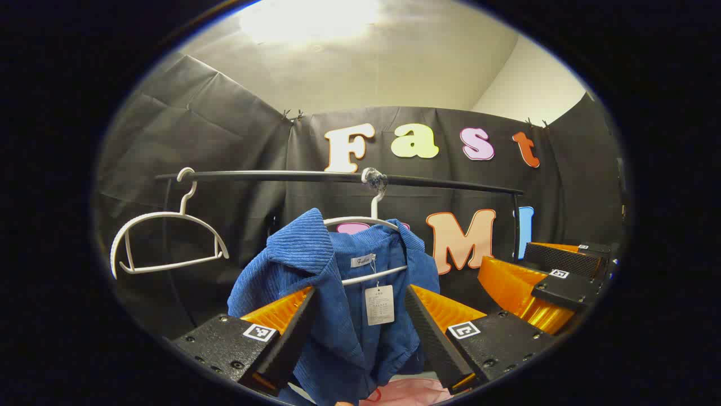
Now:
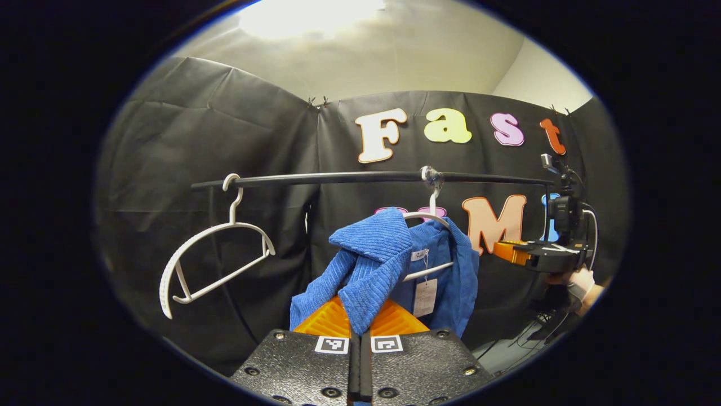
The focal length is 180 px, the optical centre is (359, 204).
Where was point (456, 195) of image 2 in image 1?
[420, 211]
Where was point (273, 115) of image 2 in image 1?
[246, 124]
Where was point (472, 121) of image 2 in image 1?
[441, 136]
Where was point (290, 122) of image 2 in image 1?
[262, 132]
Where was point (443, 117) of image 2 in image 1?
[411, 132]
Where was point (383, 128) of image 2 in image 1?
[351, 143]
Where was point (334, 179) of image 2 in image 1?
[277, 177]
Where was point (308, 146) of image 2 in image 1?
[277, 158]
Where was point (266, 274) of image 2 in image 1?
[224, 281]
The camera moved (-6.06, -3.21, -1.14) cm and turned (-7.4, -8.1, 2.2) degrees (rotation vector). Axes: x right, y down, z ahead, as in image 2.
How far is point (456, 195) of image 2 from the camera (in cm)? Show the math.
In image 1: (420, 211)
Lens distortion: too large to triangulate
Depth ≈ 70.0 cm
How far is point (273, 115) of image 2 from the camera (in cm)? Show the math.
In image 1: (246, 124)
Lens distortion: too large to triangulate
Depth ≈ 66.8 cm
